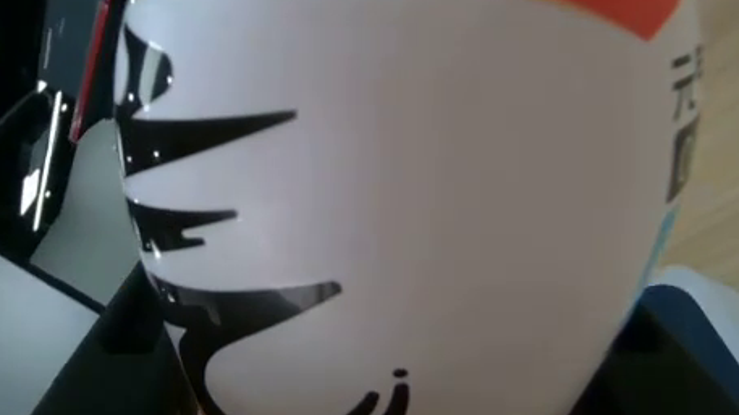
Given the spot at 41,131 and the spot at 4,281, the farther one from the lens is the spot at 41,131.
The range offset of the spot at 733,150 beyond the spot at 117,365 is 171 mm.
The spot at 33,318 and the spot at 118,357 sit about 606 mm from each other.
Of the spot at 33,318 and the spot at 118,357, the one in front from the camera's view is the spot at 118,357.
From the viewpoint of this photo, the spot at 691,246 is 242 mm away.
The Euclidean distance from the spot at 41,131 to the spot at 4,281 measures 3337 mm.
